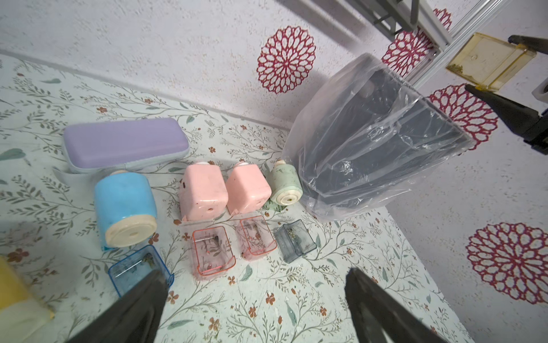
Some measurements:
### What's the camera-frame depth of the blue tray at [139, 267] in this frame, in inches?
I'd estimate 9.5 in.

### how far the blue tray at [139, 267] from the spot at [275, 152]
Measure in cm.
They're about 37.7 cm apart.

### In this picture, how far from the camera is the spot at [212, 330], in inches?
Depth: 9.4 in.

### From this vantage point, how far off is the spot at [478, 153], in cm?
About 53.2 cm.

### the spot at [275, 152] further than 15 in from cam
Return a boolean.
True

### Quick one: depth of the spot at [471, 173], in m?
It's 0.542 m away.

